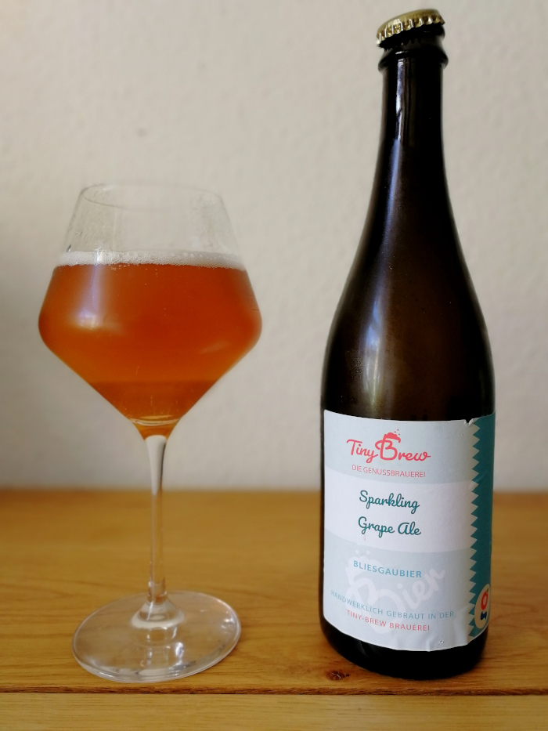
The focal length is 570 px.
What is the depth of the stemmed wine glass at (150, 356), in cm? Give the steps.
Edges: (150, 183), (150, 681)
Actual size ~ 24.6 cm
Size in pixels = 681 - 183 = 498 px
Distance from the camera = focal length * actual size / size in pixels = 570 * 24.6 / 498 = 28.2 cm
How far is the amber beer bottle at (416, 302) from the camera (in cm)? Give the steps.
Edges: (408, 12), (408, 677)
Actual size ~ 33.0 cm
Size in pixels = 677 - 12 = 665 px
Distance from the camera = focal length * actual size / size in pixels = 570 * 33.0 / 665 = 28.3 cm
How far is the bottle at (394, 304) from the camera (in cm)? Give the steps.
Edges: (415, 12), (403, 677)
Actual size ~ 33.1 cm
Size in pixels = sqrt((415 - 403)**2 + (677 - 12)**2) = 665 px
Distance from the camera = focal length * actual size / size in pixels = 570 * 33.1 / 665 = 28.4 cm
